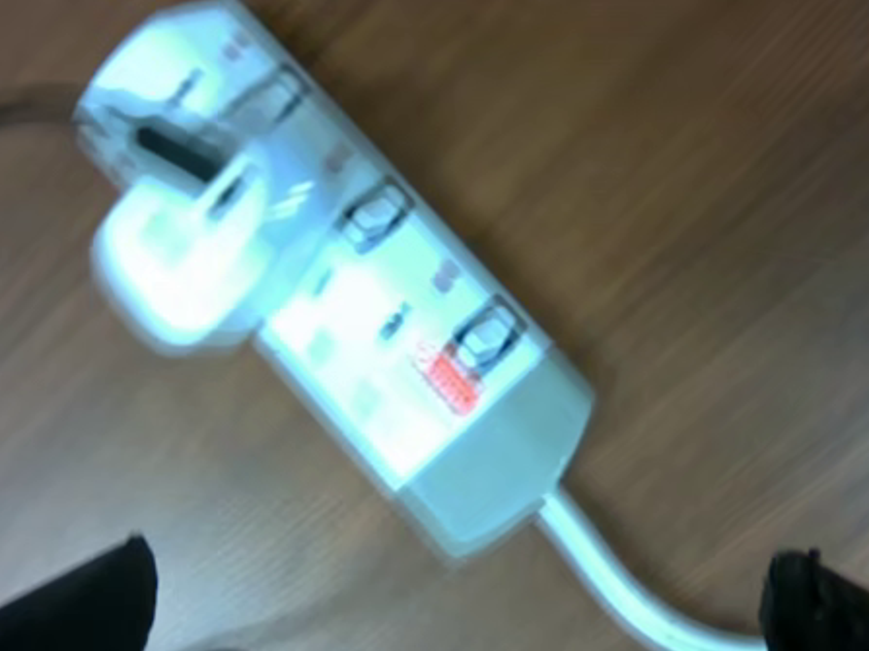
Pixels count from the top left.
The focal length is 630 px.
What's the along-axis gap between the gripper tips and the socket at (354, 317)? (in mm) 116 millimeters
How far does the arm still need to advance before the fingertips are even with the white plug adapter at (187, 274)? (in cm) 9.9 centimeters
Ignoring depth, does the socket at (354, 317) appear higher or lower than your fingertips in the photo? higher
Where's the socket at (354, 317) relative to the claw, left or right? left
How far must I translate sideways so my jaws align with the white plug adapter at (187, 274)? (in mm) left by 78 millimeters
